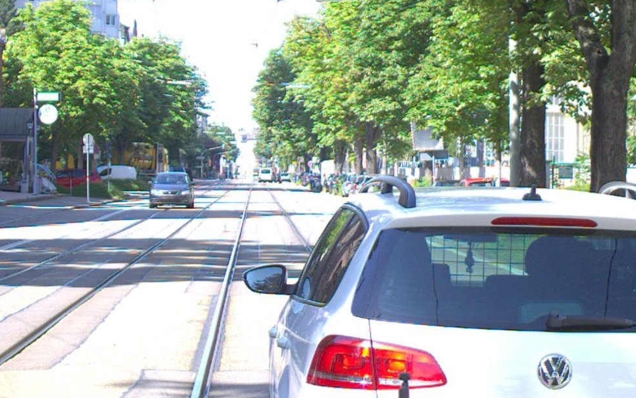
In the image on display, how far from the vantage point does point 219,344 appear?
18748 millimetres

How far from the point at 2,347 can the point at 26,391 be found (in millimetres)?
3416

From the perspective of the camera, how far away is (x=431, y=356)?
6.81 meters

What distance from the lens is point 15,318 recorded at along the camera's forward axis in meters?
21.1

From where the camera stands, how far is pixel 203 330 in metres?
20.3

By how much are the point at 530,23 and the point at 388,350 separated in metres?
45.2

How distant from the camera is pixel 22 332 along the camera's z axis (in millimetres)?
19624

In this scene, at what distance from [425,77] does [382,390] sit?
71188 mm

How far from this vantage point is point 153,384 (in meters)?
15.0

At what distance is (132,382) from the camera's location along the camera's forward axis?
15.4m

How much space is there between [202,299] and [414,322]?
712 inches

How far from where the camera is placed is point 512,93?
55.0 metres

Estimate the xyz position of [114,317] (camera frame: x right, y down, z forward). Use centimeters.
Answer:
(-200, 115, 2178)

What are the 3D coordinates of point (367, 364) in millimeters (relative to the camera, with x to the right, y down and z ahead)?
(155, 513, 6957)

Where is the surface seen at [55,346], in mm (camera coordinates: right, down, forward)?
(-2158, 1201, 18300)

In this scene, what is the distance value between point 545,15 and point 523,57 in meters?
1.42

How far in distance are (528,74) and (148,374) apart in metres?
41.4

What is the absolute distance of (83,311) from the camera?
23.2 meters
